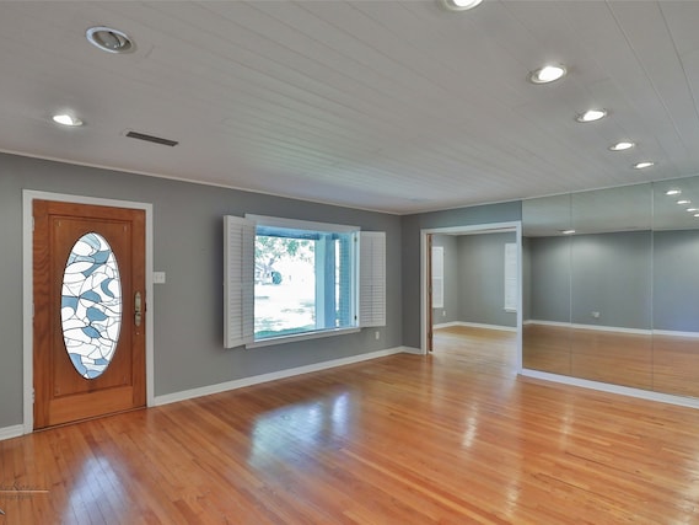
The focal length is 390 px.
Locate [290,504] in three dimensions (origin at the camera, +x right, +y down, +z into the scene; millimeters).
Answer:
(-356, 1456, 2358)

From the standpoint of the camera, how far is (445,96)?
2.25m

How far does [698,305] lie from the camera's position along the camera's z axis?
4.34 m

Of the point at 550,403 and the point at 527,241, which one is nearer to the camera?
the point at 550,403

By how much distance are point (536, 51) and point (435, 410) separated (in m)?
3.30

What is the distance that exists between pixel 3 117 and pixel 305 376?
13.2ft

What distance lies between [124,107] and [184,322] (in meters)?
2.51

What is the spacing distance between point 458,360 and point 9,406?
5466 millimetres

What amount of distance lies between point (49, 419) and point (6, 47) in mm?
3118

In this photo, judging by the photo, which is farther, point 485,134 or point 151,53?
point 485,134

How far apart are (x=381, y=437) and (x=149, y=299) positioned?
266cm

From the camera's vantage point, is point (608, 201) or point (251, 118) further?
point (608, 201)

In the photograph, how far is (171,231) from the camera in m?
4.17

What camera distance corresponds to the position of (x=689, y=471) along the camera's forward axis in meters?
2.80

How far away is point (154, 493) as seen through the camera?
2448 mm

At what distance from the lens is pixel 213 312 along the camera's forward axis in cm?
446

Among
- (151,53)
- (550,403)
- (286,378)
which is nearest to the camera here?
(151,53)

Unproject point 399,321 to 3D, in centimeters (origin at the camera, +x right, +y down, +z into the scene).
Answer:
(87, 102, 684)

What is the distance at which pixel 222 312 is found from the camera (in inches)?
178

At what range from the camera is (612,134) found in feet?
9.49

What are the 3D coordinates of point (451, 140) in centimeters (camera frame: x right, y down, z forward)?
(77, -92, 301)

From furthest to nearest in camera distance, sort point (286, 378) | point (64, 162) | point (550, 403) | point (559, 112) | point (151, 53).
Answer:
point (286, 378) > point (550, 403) > point (64, 162) > point (559, 112) > point (151, 53)

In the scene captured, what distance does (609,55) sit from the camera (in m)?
1.84
